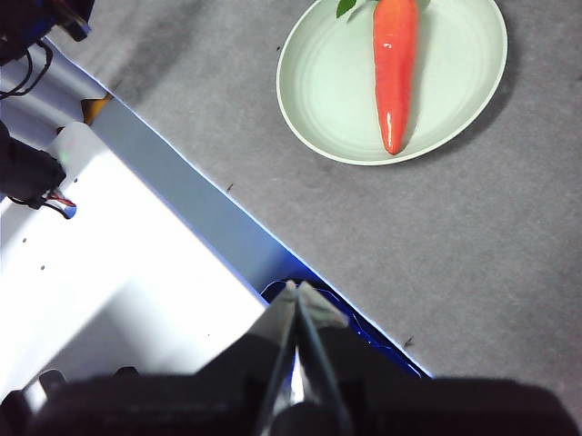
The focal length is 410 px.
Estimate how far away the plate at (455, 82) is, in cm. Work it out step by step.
True size ≈ 19.6 cm
Edges: (276, 82), (498, 82)
Size in the image = 498 − 276 = 222 px
Distance from the camera = focal length × true size ÷ size in the image = 410 × 19.6 ÷ 222 = 36.2 cm
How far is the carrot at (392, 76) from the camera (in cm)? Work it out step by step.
True size ≈ 3.2 cm
Edges: (375, 76), (412, 78)
Size in the image = √((412 − 375)² + (78 − 76)²) = 37 px
Distance from the camera = focal length × true size ÷ size in the image = 410 × 3.2 ÷ 37 = 35.5 cm
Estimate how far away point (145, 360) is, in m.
0.40
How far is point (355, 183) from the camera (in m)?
0.37
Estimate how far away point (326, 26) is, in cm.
41.4
